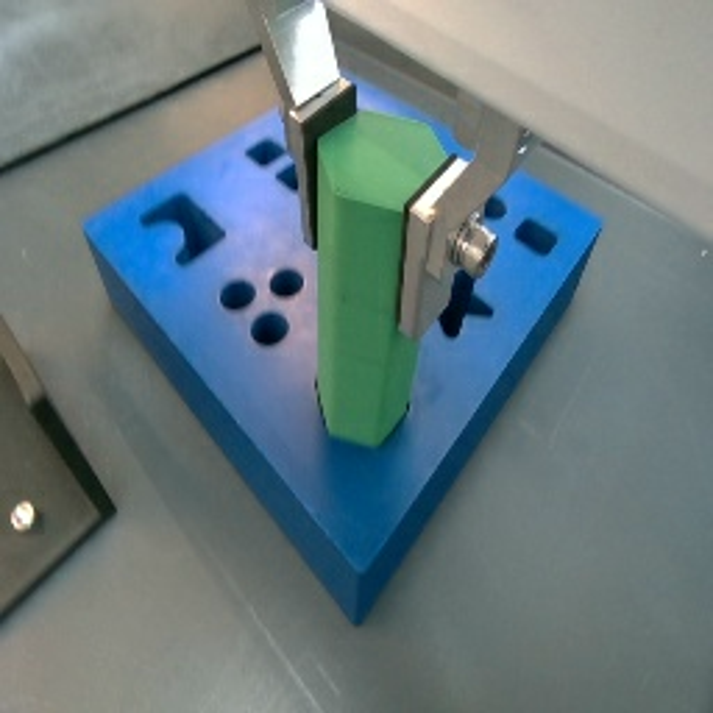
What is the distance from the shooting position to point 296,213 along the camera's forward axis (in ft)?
0.878

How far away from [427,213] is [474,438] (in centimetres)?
13.4

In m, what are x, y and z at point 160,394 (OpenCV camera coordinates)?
(-0.113, 0.017, 0.259)

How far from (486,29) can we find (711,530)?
0.807ft

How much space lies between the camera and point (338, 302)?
0.141 m

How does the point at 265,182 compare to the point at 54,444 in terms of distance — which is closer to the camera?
the point at 54,444

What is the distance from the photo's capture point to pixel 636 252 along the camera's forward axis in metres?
0.334

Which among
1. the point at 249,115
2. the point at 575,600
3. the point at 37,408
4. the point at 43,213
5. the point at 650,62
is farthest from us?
the point at 249,115

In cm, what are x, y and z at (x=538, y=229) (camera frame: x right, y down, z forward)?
(11.9, -5.9, 27.0)

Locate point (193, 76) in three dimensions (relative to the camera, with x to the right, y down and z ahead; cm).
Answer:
(-16.5, -22.3, 45.9)

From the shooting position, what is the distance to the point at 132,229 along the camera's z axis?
0.843 ft

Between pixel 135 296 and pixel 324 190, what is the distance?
0.148 m

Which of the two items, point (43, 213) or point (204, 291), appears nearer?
point (204, 291)

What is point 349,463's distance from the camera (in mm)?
182

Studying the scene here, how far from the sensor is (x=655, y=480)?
0.775 feet

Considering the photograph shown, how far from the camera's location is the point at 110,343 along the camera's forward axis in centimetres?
27.8

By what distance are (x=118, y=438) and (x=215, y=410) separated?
74mm

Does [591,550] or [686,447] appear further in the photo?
[686,447]

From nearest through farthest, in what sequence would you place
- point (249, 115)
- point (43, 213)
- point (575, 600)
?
point (575, 600), point (43, 213), point (249, 115)

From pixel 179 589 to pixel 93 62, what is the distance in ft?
1.286

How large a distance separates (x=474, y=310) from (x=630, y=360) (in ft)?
0.397

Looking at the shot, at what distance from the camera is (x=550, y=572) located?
0.210 meters

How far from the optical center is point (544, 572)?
8.27 inches
